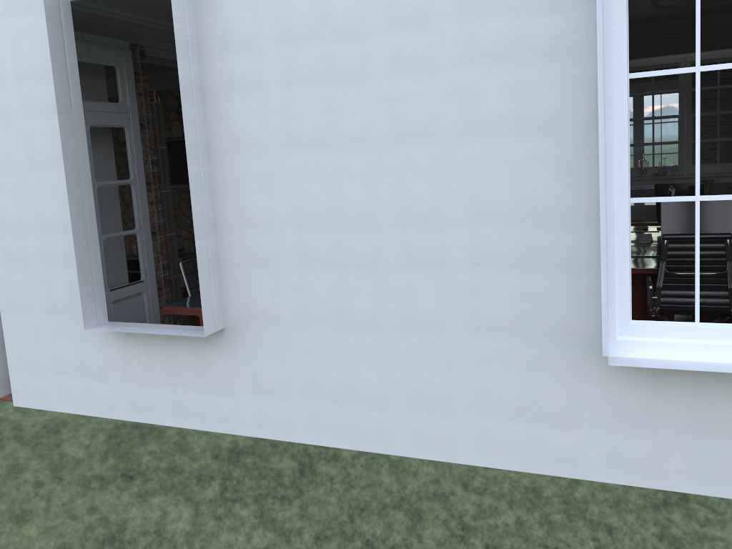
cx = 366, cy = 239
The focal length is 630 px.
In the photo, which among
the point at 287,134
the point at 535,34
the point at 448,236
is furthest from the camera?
the point at 287,134

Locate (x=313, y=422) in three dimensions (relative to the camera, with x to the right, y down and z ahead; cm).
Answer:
(-31, 109, 378)

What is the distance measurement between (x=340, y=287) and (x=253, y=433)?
3.80ft

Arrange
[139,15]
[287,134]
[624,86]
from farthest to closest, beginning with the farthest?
[139,15] > [287,134] > [624,86]

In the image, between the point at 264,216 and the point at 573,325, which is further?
the point at 264,216

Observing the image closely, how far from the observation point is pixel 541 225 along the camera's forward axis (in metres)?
3.11

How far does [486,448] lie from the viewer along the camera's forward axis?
3.38 meters

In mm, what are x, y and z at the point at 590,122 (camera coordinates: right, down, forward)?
(1050, -544, 2956)

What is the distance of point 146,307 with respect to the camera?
5.61 m

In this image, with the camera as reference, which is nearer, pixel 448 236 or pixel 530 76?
pixel 530 76

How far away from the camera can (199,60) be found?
3.72 metres

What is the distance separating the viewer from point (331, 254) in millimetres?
3572

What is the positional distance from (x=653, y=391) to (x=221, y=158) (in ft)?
8.67

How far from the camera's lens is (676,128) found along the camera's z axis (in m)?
8.02

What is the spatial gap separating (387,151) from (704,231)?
9.44 ft

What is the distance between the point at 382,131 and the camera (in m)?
3.35

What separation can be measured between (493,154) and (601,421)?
4.68 feet

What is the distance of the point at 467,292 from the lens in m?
3.30

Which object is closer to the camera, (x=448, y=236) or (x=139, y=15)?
(x=448, y=236)

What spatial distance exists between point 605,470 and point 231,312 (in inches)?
89.0

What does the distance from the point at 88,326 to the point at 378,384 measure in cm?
198

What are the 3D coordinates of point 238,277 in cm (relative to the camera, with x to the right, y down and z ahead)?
(-77, 23, 384)

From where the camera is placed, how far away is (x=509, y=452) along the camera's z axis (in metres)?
3.34
